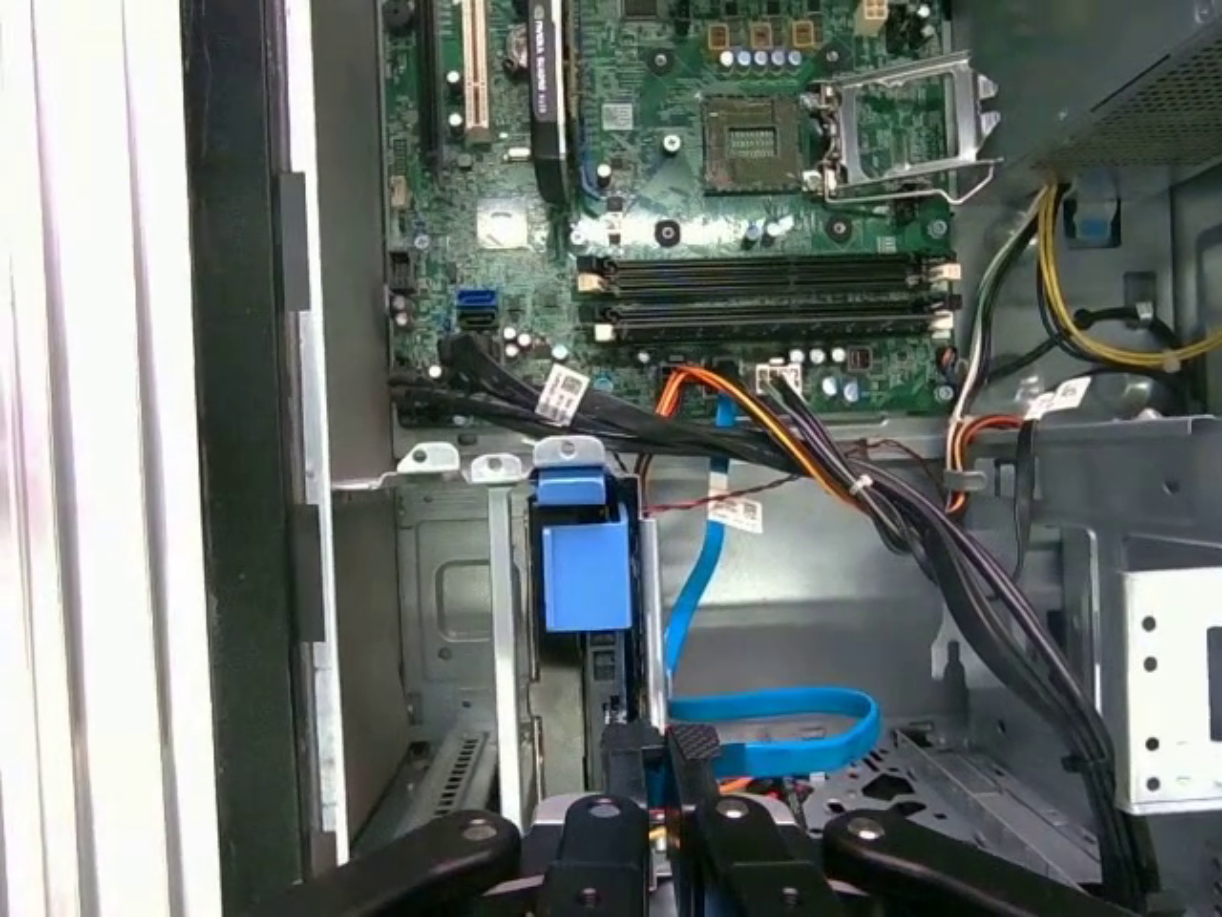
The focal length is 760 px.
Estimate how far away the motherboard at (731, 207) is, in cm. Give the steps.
Actual size ≈ 24.7 cm
Edge pixels: (386, 207), (949, 207)
Size in pixels = 949 - 386 = 563 px
Distance = focal length · actual size / size in pixels = 760 · 24.7 / 563 = 33.3 cm
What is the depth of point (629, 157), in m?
0.33
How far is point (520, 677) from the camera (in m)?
0.20
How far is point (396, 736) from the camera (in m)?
0.30
